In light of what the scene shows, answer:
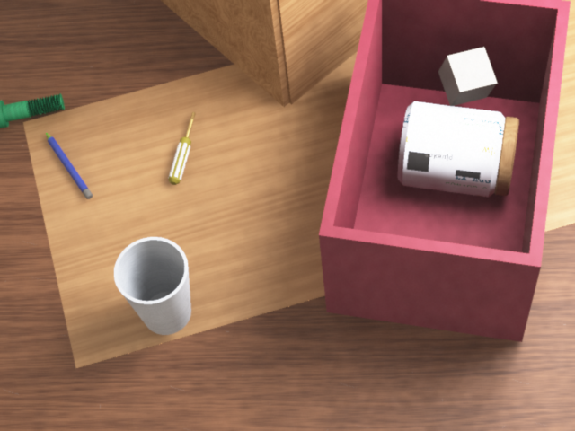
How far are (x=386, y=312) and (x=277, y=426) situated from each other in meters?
0.159

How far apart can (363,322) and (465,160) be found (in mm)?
196

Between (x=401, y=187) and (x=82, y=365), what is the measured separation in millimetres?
388

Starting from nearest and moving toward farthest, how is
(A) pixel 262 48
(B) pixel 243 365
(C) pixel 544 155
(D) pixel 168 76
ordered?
(C) pixel 544 155 < (B) pixel 243 365 < (A) pixel 262 48 < (D) pixel 168 76

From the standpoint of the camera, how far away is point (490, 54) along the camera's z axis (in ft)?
4.256

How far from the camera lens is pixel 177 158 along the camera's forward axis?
4.408 feet

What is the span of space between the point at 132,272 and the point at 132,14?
38.7cm

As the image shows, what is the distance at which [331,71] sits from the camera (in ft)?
4.590

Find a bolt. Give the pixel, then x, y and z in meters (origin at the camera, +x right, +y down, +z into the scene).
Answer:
[30,109], at (-0.292, -0.121, 1.379)

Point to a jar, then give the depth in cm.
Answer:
(457, 149), 123.9 cm

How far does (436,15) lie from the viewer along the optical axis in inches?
49.55

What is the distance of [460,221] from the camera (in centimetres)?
129.2

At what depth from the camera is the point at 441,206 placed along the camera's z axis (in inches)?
51.28

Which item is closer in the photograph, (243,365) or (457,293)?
(457,293)

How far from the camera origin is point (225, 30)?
1.367 meters

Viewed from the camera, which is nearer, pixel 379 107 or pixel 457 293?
pixel 457 293

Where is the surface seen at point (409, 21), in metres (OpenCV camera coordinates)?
(0.128, -0.203, 1.276)

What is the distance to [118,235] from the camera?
1.317 meters

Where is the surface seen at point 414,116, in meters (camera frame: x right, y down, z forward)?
(0.131, -0.102, 1.254)
